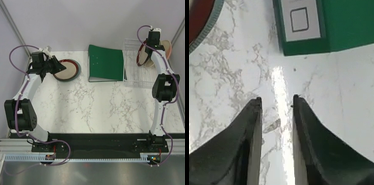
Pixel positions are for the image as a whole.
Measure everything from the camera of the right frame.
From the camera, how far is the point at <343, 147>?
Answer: 90 mm
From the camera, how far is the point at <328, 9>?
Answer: 324 mm
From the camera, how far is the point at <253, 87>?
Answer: 364 mm
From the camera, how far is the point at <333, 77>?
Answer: 436 mm
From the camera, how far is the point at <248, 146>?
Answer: 95 mm
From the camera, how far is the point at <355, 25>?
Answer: 362 mm
